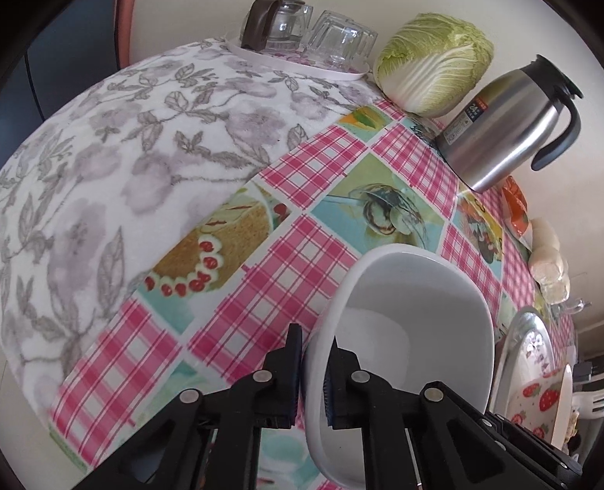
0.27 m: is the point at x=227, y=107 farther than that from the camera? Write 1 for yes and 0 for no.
0
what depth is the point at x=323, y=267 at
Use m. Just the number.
0.164
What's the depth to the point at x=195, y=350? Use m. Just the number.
0.118
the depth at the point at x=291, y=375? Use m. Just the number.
0.074
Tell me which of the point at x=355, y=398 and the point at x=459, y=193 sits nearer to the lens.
point at x=355, y=398
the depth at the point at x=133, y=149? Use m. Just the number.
0.160
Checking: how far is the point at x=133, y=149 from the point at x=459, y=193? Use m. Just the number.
0.385
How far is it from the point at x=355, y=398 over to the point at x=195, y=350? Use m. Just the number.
0.095
